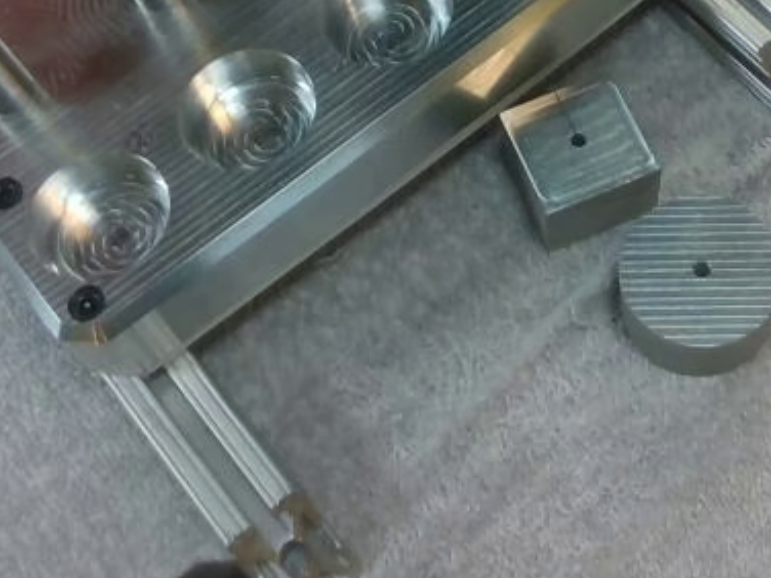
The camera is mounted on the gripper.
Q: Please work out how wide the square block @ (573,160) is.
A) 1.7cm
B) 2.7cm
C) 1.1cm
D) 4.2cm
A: D) 4.2cm
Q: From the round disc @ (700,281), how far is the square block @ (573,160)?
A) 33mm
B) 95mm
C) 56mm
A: C) 56mm
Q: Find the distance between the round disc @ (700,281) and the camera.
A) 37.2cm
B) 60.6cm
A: A) 37.2cm
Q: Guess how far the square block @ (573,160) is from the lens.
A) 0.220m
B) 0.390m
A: B) 0.390m
